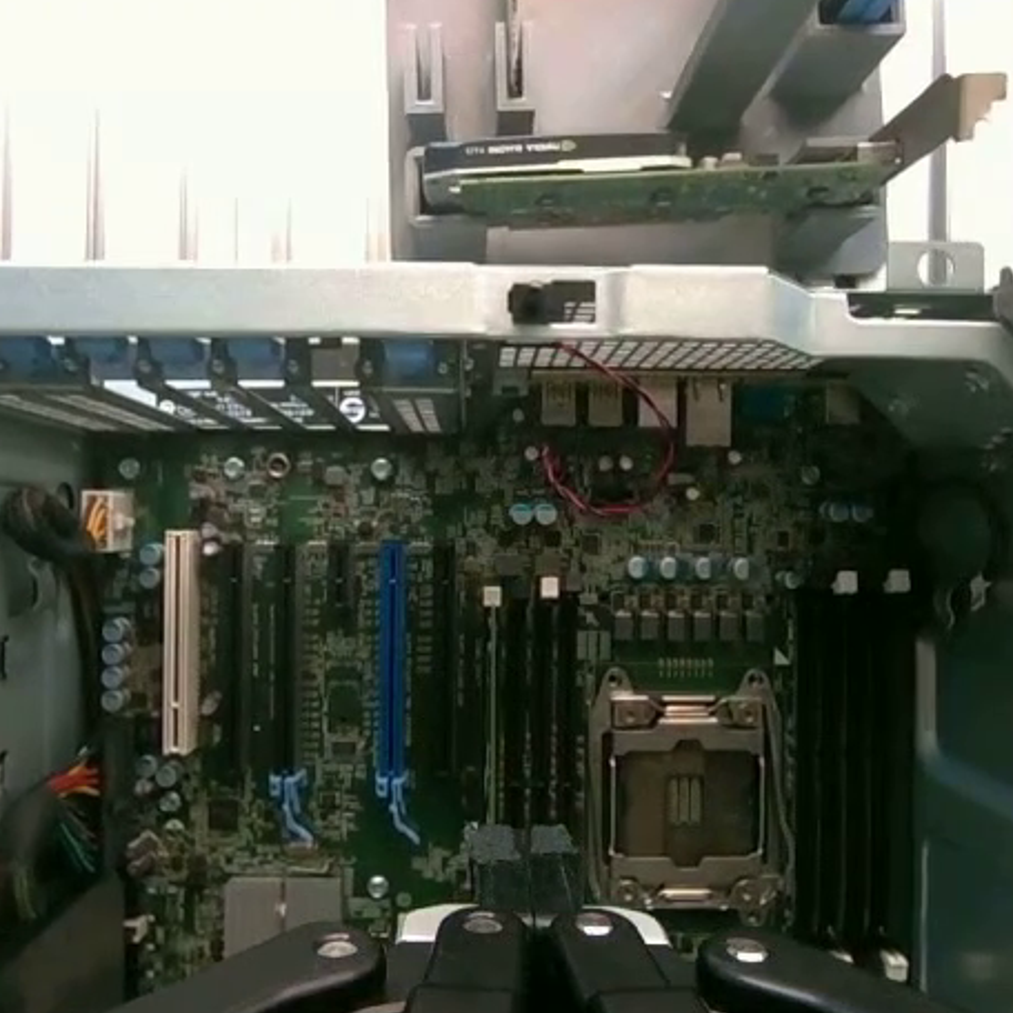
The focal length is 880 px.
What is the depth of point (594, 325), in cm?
20.0
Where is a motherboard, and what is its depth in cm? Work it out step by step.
Position in the image: (400, 660)
Edges: (108, 716), (797, 643)
Size in the image = sqrt((797 - 108)^2 + (716 - 643)^2) = 693 px
True size ≈ 27.5 cm
Distance from the camera = focal length * true size / size in the image = 880 * 27.5 / 693 = 34.9 cm
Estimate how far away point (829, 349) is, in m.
0.215
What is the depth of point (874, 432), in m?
0.350
